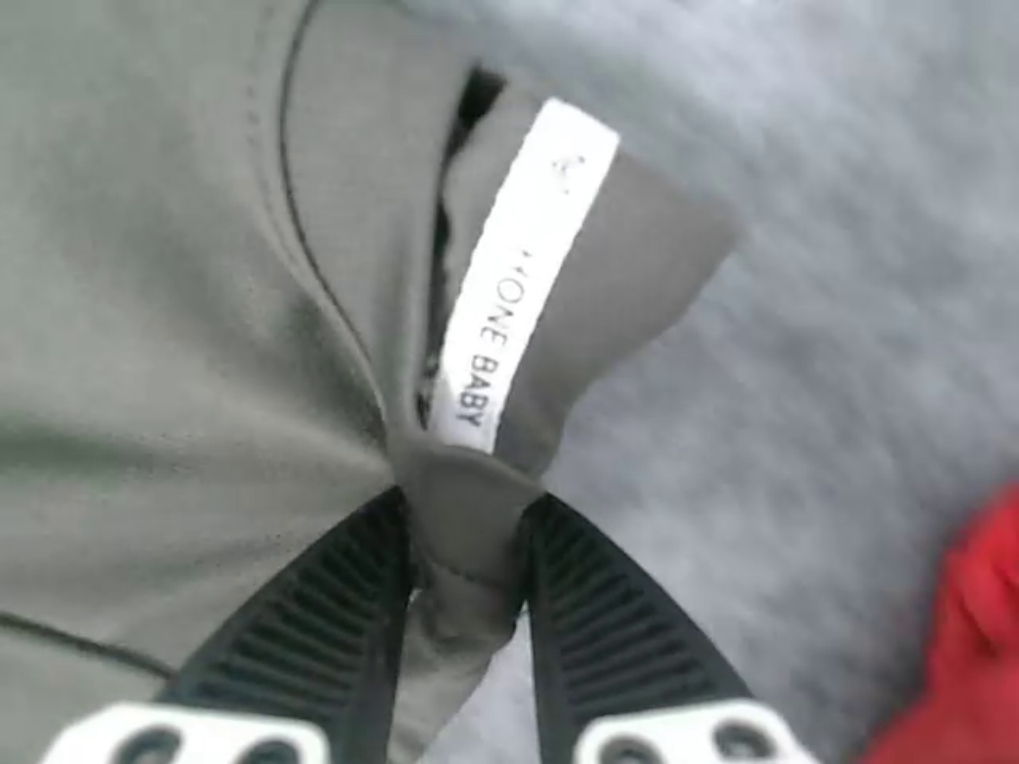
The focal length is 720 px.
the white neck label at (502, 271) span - 5.4 cm
